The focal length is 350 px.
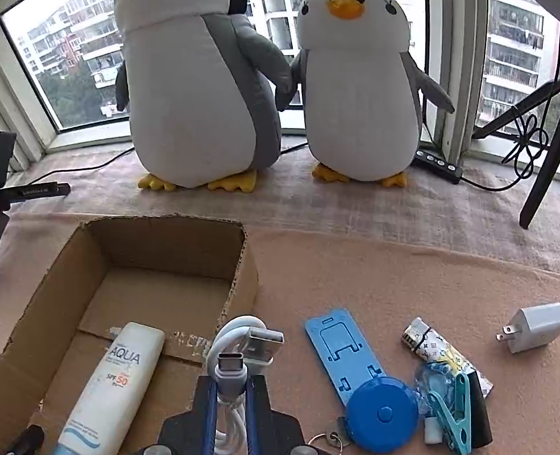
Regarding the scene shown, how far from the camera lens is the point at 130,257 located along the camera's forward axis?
31.0 centimetres

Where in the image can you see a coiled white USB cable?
[243, 347]

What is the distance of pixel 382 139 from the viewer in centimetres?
33.0

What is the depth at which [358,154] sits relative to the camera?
34.8 cm

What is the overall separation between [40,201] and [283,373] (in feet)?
1.516

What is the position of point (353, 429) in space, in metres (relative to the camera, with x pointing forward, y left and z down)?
(0.186, -0.049, 0.120)

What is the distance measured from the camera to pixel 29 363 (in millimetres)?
217

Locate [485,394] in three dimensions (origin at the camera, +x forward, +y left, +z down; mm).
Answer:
(196, -150, 106)

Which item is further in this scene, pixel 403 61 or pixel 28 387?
pixel 403 61

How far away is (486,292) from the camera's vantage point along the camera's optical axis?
265 mm

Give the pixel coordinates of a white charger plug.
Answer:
(536, 327)

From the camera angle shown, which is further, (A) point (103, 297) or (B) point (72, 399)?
(A) point (103, 297)

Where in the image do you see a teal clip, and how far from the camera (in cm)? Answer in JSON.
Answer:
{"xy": [453, 418], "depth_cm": 18.4}

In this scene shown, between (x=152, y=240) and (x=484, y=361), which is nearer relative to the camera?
(x=484, y=361)

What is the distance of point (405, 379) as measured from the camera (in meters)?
0.221

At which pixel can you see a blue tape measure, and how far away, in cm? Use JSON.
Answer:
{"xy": [382, 416], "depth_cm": 19.0}

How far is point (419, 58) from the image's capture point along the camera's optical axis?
1.225ft

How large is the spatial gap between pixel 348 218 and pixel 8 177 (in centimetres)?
62.2

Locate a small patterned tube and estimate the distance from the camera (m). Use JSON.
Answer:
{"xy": [434, 347], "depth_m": 0.226}

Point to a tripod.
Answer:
[557,142]

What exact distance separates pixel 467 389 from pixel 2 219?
547 millimetres

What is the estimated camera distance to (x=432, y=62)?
351 millimetres

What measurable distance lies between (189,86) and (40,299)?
242 millimetres
